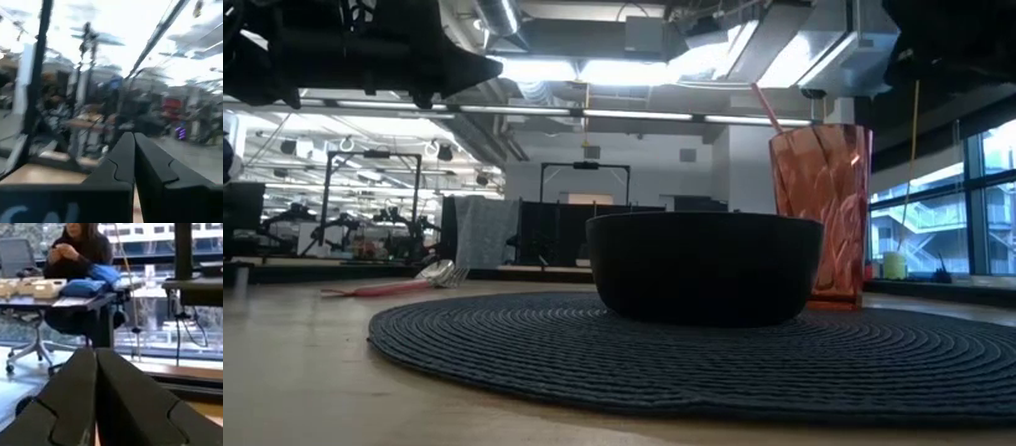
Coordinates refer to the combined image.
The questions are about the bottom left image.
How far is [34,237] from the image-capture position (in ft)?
12.20

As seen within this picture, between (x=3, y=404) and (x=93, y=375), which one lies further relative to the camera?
(x=3, y=404)

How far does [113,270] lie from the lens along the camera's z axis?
8.326 ft

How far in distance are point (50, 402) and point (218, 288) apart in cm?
102.1

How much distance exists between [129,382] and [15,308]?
2.21 m

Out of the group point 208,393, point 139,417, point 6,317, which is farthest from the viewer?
point 6,317

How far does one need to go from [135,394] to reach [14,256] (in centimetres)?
363.2

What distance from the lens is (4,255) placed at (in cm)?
354.2

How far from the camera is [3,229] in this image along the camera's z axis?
3.81m

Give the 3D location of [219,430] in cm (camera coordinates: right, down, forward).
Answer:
(1.6, 1.5, 6.9)

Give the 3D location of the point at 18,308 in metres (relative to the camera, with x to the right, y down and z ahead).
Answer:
(-0.513, -0.139, 2.214)

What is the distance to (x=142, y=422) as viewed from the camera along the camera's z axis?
2.73 inches

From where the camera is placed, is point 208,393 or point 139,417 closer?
point 139,417

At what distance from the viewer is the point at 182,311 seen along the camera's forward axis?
3.947ft

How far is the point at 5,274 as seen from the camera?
354.8 cm

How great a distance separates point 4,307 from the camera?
223.7cm
